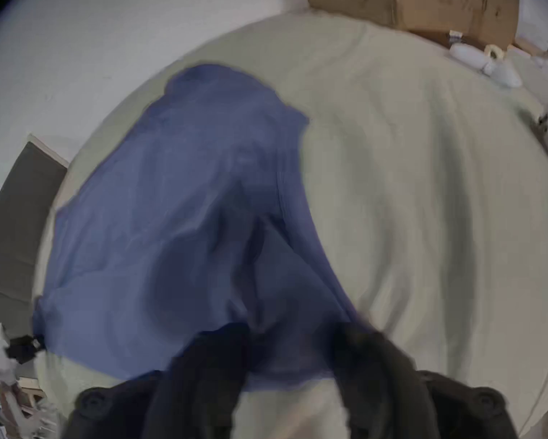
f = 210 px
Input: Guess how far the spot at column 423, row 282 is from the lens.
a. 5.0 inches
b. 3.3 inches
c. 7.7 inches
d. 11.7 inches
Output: b
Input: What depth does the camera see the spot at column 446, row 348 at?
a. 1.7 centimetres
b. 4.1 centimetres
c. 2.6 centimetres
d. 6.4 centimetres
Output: d
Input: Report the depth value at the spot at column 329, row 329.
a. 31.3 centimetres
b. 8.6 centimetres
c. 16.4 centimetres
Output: b
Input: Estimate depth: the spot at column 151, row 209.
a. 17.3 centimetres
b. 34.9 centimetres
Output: a
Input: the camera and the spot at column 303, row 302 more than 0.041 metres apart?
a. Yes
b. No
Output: a
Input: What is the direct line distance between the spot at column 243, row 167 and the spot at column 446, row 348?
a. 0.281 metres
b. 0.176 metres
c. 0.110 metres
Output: b
